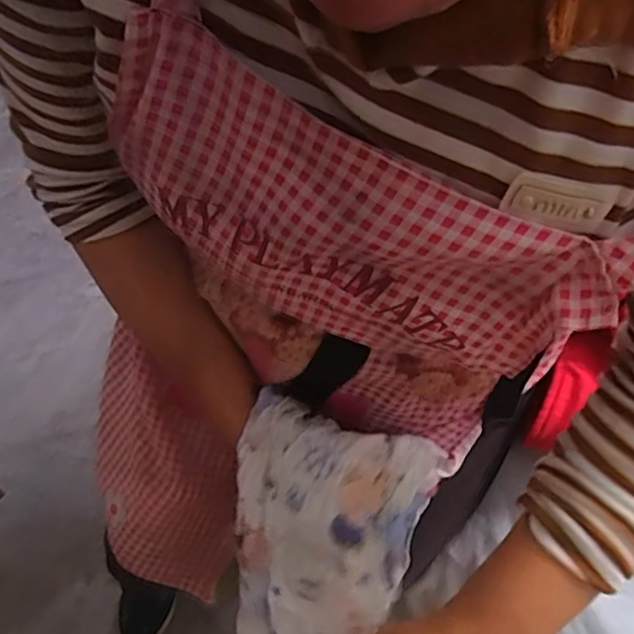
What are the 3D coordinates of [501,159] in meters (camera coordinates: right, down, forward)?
(0.074, -0.063, 0.233)

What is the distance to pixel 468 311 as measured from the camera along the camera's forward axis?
291mm

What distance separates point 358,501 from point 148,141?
0.27 meters

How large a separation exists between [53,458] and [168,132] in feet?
3.26

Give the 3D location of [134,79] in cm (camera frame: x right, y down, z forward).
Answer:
(-8.0, -10.4, 26.2)

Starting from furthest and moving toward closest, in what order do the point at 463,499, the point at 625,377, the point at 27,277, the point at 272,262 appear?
1. the point at 27,277
2. the point at 463,499
3. the point at 625,377
4. the point at 272,262

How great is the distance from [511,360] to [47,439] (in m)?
1.02

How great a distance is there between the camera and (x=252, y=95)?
0.25 m

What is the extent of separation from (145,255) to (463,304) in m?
0.24

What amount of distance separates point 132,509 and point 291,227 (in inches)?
16.03

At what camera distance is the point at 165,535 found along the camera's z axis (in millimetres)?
568

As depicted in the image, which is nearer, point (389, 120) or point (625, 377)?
point (389, 120)

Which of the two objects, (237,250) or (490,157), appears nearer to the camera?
(490,157)

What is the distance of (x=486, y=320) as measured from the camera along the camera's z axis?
0.29 m

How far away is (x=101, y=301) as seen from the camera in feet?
4.04

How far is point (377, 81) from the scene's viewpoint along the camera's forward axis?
22.9 centimetres

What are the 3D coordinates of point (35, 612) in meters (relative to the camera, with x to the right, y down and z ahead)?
(-0.496, 0.521, 0.993)

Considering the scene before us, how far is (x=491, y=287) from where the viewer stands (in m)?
0.28

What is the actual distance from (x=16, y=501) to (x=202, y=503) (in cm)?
69.0

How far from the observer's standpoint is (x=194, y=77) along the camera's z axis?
0.835 ft

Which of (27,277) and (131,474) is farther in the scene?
(27,277)

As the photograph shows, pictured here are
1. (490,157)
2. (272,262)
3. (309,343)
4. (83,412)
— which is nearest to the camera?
(490,157)

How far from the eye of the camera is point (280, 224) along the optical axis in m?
0.28
